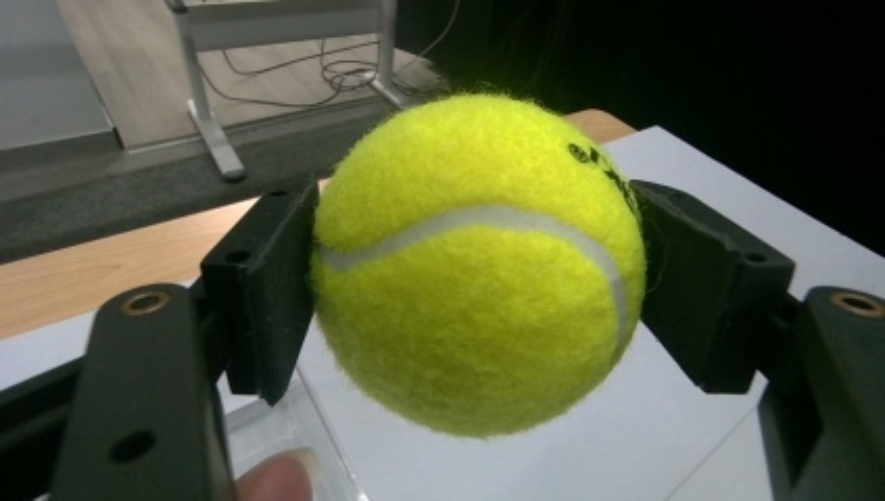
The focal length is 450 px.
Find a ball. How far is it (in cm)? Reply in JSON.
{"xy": [481, 259], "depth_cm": 7.4}
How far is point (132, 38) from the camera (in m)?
2.143
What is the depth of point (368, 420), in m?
0.270
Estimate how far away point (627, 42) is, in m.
1.358
